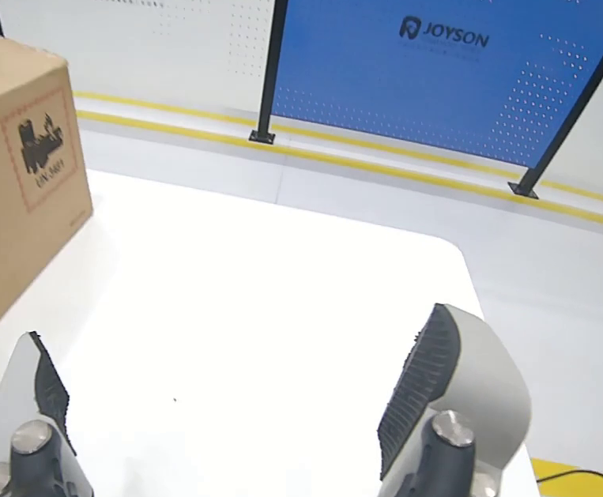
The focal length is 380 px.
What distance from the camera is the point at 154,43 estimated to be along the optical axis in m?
1.99

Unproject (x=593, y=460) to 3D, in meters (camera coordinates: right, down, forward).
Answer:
(0.775, 0.562, 1.022)

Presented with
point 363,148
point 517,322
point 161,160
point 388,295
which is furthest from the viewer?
point 363,148

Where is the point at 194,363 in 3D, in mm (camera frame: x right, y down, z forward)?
(-88, 98, 298)

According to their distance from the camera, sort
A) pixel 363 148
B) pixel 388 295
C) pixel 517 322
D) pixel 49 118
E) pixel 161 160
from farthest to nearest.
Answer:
1. pixel 363 148
2. pixel 161 160
3. pixel 517 322
4. pixel 388 295
5. pixel 49 118

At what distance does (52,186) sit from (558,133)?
2.47 meters

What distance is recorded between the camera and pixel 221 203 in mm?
479

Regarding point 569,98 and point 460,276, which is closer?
point 460,276

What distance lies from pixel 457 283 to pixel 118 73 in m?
2.26

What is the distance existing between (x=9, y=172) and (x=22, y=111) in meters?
0.05

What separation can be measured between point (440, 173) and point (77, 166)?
214.4 centimetres

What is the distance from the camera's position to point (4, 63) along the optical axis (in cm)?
29.6

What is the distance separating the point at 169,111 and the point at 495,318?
1913mm

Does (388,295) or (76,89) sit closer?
(388,295)

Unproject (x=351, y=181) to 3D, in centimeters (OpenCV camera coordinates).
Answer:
(23.6, -31.2, 202.4)

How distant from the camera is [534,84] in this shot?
2.04m

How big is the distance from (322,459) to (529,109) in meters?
2.33

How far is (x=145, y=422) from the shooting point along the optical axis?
0.831ft

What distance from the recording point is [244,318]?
34.6 centimetres

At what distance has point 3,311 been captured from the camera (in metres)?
0.29

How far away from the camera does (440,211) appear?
1.96 metres

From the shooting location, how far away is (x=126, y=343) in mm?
300

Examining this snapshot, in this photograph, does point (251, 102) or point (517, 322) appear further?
point (251, 102)
